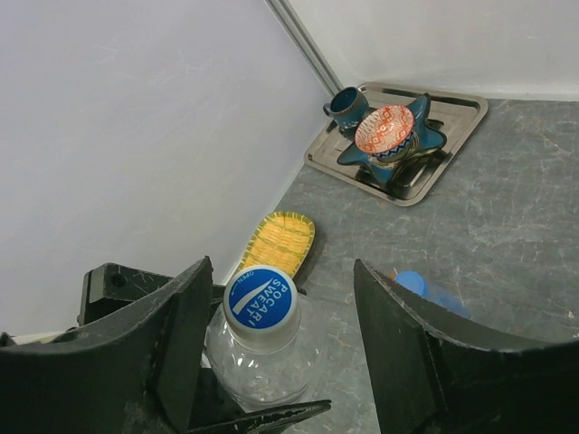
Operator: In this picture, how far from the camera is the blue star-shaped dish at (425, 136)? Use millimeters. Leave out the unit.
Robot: 661
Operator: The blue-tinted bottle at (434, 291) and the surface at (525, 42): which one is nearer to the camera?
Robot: blue-tinted bottle at (434, 291)
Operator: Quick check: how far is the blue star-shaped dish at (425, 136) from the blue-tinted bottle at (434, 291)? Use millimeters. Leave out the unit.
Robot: 400
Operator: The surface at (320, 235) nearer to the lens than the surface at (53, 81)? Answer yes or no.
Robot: No.
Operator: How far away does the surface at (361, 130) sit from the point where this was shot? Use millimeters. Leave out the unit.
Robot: 714
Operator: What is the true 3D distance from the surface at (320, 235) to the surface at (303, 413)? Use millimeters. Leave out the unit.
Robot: 546
